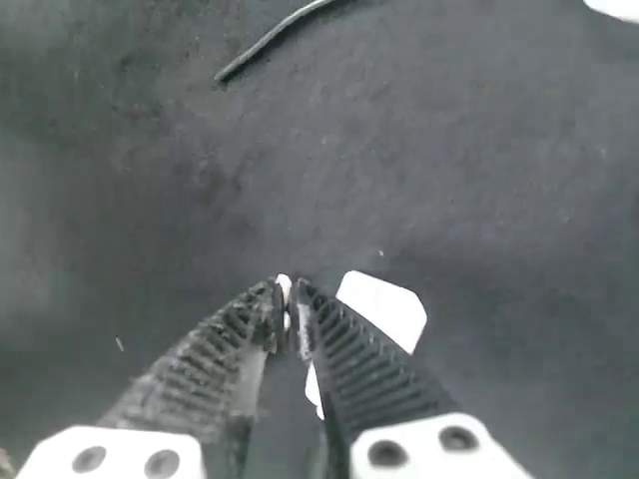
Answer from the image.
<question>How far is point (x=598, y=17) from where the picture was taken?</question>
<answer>About 6 inches.</answer>
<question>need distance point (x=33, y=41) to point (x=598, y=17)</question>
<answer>About 8 inches.</answer>
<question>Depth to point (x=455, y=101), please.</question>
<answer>About 6 inches.</answer>
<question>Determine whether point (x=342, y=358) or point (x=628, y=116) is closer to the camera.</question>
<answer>Point (x=342, y=358).</answer>
